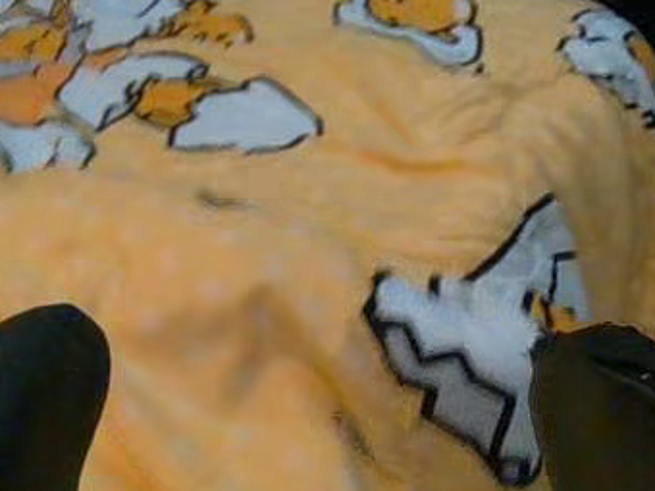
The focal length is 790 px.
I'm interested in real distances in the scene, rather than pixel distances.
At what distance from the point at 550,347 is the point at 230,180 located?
0.454m

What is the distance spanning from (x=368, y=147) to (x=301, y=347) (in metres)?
0.265

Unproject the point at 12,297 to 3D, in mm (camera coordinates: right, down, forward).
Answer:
(-146, 24, 353)

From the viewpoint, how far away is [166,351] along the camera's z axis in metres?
0.341

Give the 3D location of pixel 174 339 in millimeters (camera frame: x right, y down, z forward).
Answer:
(-68, 42, 342)

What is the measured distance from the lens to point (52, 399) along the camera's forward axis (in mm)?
79

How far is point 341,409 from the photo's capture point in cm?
34.6

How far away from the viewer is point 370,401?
34.6 cm

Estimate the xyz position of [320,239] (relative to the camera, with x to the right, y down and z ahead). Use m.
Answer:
(-0.004, -0.002, 0.372)

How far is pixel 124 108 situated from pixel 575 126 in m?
0.357

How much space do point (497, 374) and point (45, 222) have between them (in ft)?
0.742

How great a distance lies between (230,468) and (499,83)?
45.0 cm

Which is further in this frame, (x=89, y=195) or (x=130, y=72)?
(x=130, y=72)

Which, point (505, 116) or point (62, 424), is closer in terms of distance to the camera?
point (62, 424)

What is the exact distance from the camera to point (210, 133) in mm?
600

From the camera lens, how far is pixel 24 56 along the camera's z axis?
2.491 ft

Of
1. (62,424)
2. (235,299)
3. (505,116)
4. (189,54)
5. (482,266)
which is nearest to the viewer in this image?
(62,424)

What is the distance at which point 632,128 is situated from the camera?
0.715 m

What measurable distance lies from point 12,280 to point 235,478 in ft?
0.468

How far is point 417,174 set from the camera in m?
0.541

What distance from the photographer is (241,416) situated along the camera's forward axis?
33.6 centimetres

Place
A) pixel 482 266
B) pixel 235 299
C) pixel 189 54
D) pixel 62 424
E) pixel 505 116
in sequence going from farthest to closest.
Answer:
pixel 189 54 → pixel 505 116 → pixel 482 266 → pixel 235 299 → pixel 62 424

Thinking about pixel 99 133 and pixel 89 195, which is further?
pixel 99 133
